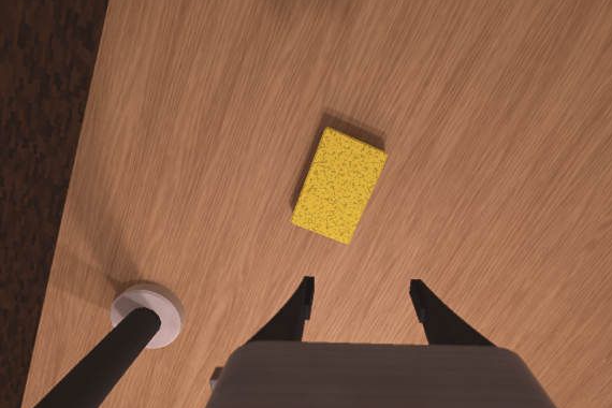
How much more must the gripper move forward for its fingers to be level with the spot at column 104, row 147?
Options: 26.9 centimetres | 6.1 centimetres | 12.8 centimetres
26.9 centimetres
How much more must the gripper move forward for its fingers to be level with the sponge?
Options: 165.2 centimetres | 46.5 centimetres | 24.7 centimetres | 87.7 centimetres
24.7 centimetres
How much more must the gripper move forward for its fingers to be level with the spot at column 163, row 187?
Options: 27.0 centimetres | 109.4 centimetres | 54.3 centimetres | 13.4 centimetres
27.0 centimetres
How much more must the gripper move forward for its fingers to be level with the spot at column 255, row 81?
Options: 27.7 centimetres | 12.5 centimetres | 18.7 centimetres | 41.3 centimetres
27.7 centimetres
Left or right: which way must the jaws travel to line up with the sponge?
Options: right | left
left
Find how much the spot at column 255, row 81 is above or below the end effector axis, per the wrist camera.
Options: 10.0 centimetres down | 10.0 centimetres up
10.0 centimetres up
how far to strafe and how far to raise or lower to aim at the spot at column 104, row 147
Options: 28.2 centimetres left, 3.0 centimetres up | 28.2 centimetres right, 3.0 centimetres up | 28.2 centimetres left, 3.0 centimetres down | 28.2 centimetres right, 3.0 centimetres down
28.2 centimetres left, 3.0 centimetres up
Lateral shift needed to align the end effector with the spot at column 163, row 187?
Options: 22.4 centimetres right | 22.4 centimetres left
22.4 centimetres left
